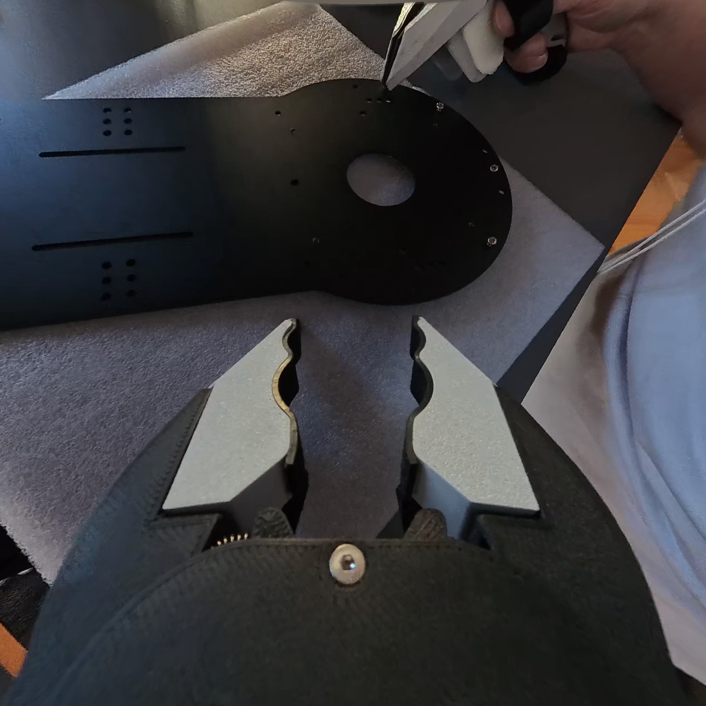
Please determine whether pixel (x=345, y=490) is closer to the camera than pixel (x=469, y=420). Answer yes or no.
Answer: No.
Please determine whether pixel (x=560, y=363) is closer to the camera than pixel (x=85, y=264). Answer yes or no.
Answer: No.
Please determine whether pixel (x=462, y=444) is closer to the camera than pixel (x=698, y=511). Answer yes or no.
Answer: Yes.
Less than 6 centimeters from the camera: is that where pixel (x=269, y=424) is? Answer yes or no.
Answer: No.
